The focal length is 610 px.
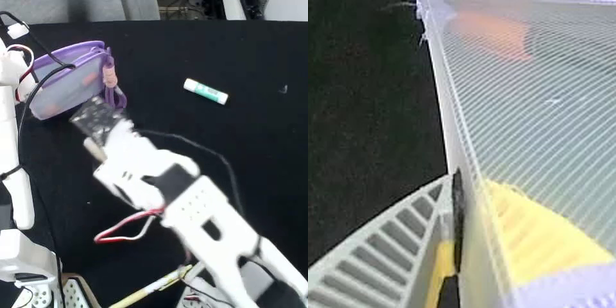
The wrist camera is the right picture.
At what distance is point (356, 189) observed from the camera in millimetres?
291

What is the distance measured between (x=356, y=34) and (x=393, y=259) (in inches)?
7.29

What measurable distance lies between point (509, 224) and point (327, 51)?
0.19 meters

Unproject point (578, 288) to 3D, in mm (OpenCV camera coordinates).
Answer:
(17, 20, 92)

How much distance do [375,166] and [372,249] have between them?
179 mm

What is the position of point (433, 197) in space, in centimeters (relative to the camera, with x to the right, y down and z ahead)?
(-0.6, 0.9, 13.6)

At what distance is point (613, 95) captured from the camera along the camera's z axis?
230 mm

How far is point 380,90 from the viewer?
11.18 inches

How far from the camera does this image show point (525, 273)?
101 mm

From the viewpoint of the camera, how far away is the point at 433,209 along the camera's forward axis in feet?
0.42

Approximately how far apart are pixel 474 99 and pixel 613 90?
5.6 centimetres

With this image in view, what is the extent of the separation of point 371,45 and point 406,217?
0.17 metres

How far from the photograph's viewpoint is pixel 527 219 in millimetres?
117

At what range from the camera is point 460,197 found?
0.467 feet

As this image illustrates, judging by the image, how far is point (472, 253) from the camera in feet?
0.41

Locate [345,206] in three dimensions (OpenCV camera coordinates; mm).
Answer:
(-52, 24, 292)

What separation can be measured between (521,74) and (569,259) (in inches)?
5.56

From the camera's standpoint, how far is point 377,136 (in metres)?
0.29
